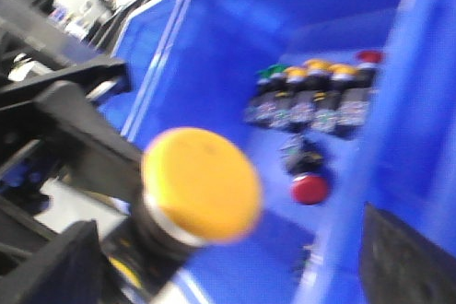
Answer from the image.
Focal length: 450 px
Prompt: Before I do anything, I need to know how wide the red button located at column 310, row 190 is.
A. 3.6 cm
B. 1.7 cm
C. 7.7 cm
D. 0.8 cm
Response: A

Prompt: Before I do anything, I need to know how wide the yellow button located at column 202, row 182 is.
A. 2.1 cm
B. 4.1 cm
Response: B

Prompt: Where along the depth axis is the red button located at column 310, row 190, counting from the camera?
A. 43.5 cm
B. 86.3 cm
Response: A

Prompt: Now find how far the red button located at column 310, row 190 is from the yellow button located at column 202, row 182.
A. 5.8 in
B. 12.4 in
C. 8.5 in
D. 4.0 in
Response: B

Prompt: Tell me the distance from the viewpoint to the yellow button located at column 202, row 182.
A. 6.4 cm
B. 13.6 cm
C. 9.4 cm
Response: B

